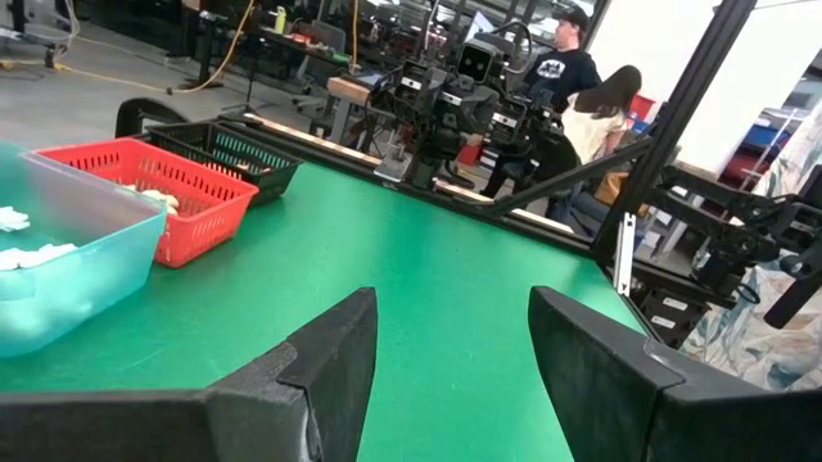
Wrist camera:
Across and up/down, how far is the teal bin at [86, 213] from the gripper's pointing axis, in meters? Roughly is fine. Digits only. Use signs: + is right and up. -0.27, -0.04
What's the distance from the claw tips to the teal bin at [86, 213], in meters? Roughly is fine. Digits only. 0.35
